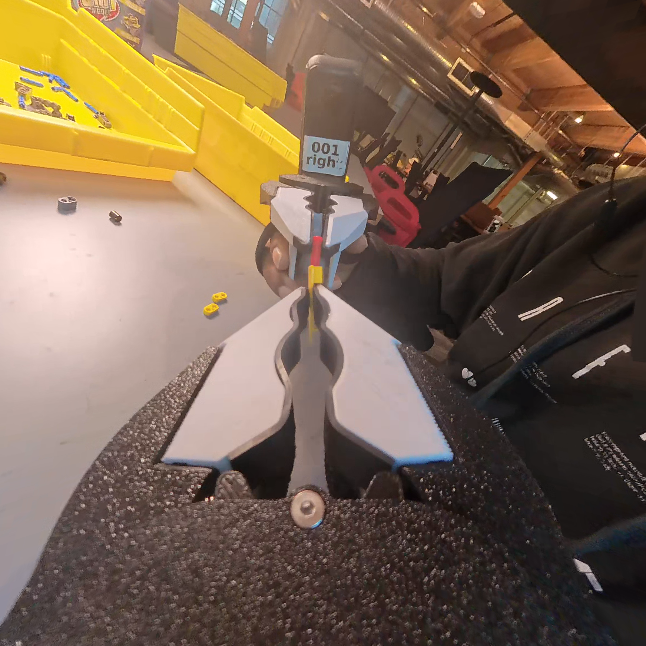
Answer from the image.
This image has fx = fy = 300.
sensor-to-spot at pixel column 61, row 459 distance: 139 millimetres.
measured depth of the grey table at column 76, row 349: 178 millimetres.
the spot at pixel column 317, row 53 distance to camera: 4379 millimetres.
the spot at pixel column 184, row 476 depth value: 61 millimetres.
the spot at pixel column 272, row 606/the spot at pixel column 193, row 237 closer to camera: The spot at pixel column 272, row 606.
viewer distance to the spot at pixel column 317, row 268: 140 millimetres.
